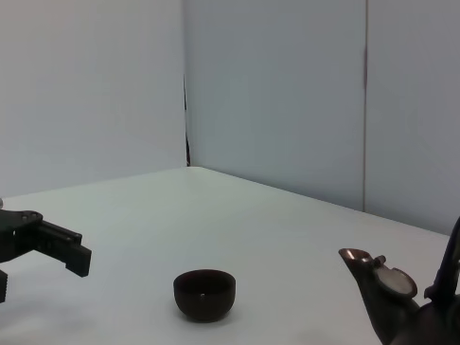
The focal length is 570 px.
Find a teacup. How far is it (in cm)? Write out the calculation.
Pixel: (204, 293)
Edge pixels: (174, 296), (235, 296)
Apparent size = 235 - 174 = 61 px
Real size ≈ 4.8 cm
Depth = focal length × real size / apparent size = 570 × 4.8 / 61 = 44.9 cm
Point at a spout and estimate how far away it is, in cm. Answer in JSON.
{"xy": [369, 279], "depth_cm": 32.4}
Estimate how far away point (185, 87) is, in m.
1.02
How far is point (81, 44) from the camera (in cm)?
91.2
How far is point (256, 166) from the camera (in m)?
0.91
